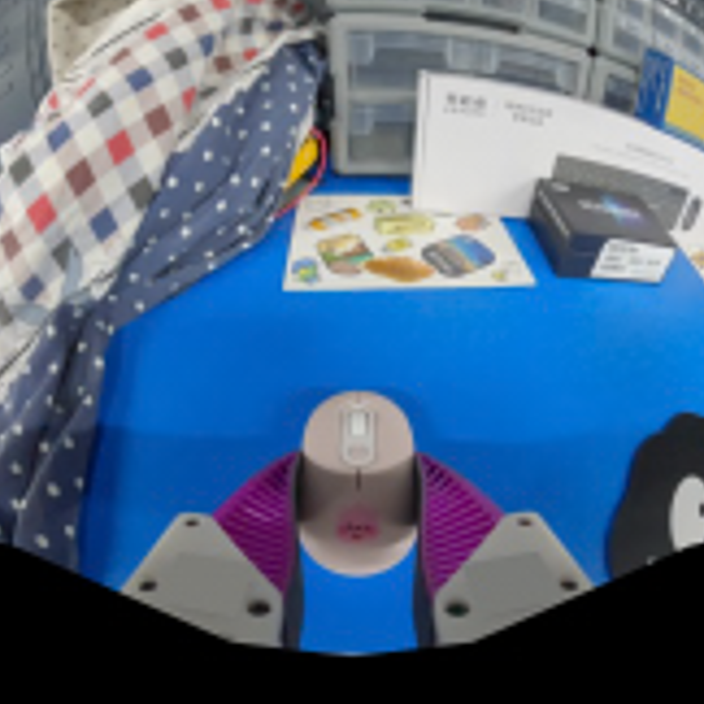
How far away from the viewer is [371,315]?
0.281m

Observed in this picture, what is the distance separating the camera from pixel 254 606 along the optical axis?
0.232 ft

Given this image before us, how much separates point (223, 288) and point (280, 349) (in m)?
0.085

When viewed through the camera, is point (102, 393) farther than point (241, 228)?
No

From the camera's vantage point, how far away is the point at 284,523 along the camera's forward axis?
106mm

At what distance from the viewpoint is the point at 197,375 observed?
248 mm

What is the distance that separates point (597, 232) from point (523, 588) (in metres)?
0.306

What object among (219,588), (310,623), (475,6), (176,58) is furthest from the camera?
(475,6)

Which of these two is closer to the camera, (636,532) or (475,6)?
(636,532)

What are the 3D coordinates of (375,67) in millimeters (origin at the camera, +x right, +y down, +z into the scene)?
(24, -279, 298)

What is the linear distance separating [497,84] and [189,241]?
0.298 meters

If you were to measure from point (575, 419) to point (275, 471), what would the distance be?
196 millimetres

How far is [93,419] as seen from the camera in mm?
205

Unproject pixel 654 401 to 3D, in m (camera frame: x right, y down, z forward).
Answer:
(0.232, 0.047, 0.221)

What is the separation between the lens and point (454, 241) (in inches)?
13.24

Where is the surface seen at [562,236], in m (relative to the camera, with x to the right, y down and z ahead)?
(0.186, -0.097, 0.286)

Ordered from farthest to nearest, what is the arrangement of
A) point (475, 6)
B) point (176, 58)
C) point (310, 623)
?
point (475, 6) → point (176, 58) → point (310, 623)

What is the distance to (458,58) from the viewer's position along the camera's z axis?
28.4 cm

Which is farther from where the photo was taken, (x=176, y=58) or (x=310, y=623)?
(x=176, y=58)

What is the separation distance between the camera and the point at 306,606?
160 mm

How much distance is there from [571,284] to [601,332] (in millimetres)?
58

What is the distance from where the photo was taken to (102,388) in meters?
0.238

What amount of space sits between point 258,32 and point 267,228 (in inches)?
9.13
